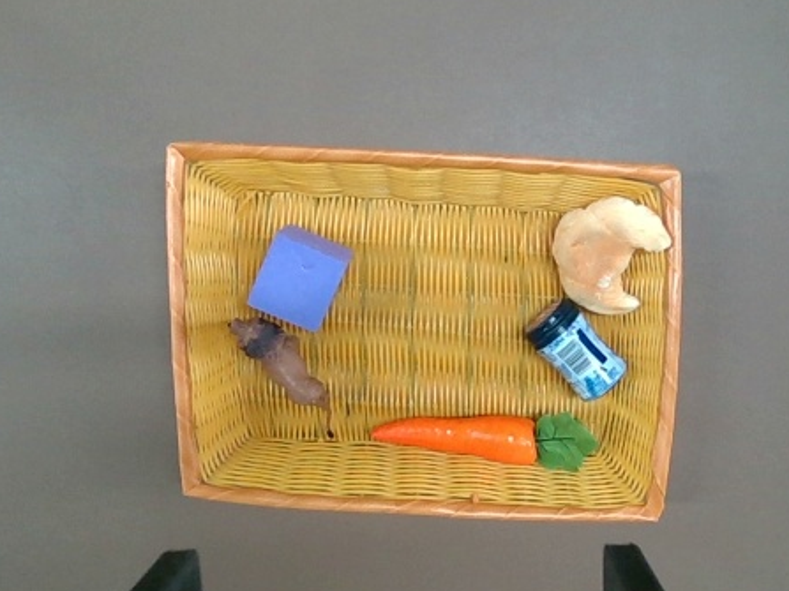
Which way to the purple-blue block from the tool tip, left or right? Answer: Left.
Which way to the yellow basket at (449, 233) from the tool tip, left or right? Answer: Right.
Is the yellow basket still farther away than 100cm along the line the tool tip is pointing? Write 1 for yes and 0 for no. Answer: 0
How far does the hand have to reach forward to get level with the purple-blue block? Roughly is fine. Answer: ~36cm.
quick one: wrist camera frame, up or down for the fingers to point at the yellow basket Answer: Up.
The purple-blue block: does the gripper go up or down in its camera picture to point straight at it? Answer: Up.
